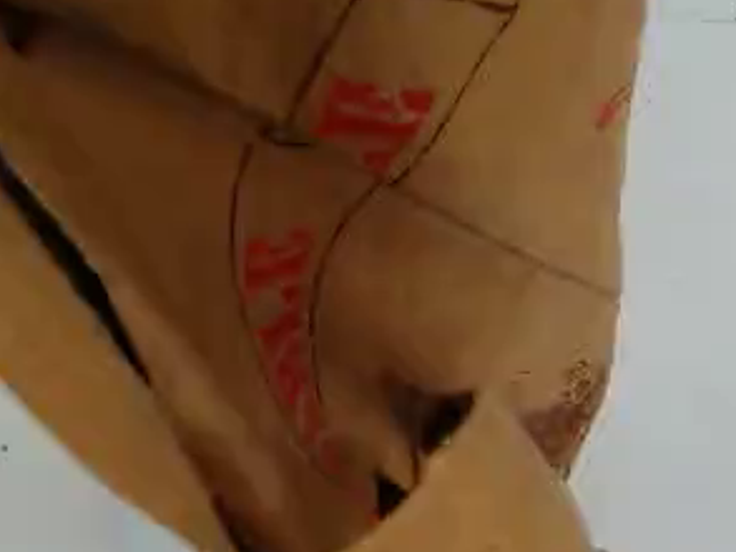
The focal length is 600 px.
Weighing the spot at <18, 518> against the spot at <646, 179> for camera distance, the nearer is the spot at <18, 518>.
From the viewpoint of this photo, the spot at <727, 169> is 641 mm away.
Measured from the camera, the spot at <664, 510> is 573 mm away.
